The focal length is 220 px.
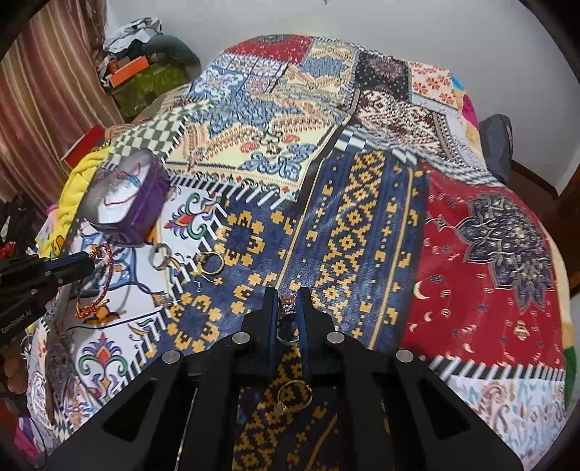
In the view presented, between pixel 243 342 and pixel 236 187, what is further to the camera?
pixel 236 187

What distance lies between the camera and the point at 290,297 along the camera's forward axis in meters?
0.144

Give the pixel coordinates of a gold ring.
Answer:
[210, 263]

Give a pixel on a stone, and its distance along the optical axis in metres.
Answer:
(286, 306), 0.137 metres

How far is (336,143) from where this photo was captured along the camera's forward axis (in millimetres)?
186

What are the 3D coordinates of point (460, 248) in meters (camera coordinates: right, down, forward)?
(0.126, 0.006, 0.122)

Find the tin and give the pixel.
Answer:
(126, 203)

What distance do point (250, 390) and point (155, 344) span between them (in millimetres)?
73

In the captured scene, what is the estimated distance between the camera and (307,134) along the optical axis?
196 mm

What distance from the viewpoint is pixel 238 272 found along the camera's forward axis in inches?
6.19

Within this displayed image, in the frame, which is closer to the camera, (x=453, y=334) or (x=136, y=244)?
(x=453, y=334)

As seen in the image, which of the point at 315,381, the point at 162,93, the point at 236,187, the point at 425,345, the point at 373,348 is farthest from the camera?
the point at 162,93

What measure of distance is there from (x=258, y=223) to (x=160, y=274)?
87mm

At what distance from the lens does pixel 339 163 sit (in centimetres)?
15.9

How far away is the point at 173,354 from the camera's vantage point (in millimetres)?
66

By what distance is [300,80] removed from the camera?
16.50 inches

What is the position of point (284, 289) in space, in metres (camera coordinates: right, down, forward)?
(0.001, 0.033, 0.148)

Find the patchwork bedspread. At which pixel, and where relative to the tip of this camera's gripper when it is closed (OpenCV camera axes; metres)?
(362, 217), offset (0.054, -0.052, 0.019)

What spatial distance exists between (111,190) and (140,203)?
74mm

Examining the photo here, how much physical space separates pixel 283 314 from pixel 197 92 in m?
0.514

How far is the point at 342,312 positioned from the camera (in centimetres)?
13.4
